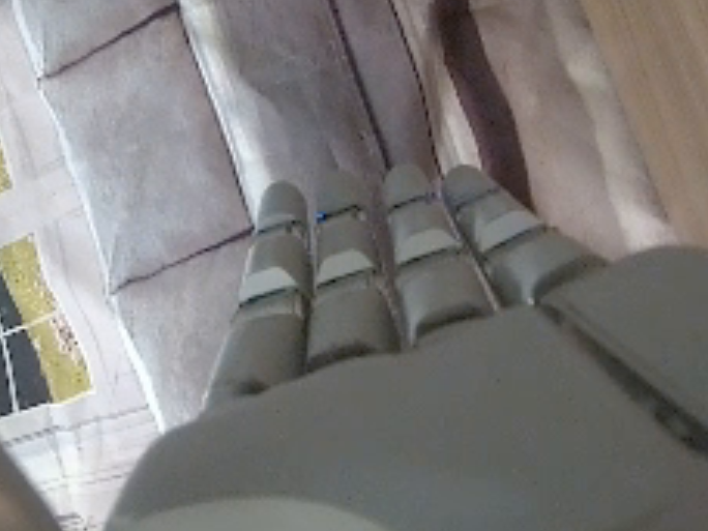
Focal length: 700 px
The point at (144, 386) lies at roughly 0.584 m from the camera.
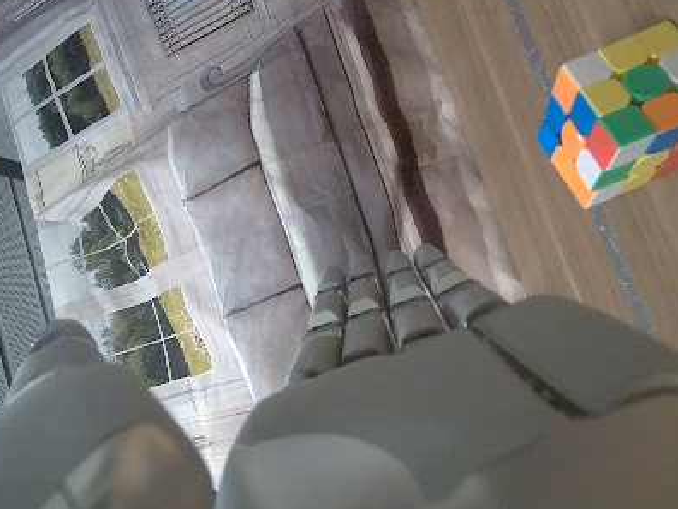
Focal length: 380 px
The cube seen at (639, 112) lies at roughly 0.190 m from the camera.
